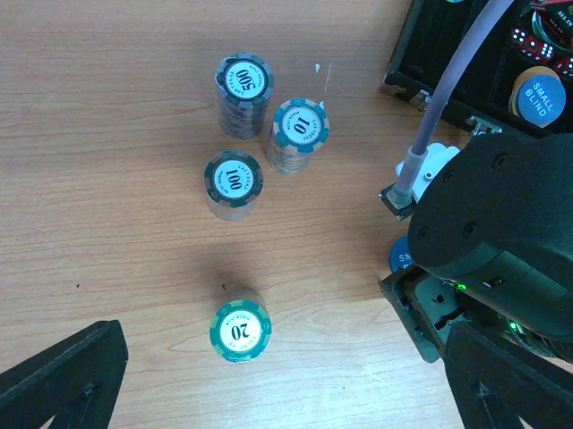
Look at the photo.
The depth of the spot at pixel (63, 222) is 11.0 inches.
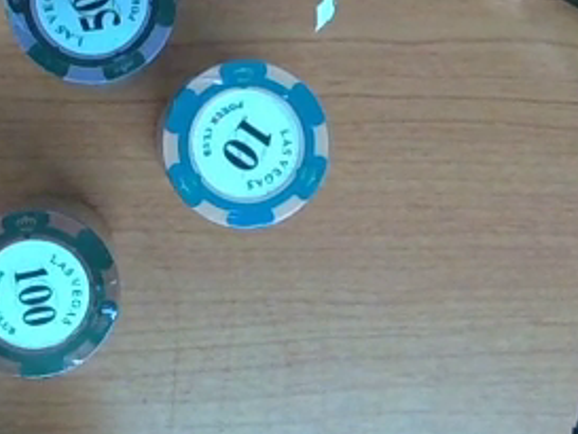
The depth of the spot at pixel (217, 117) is 7.6 inches.
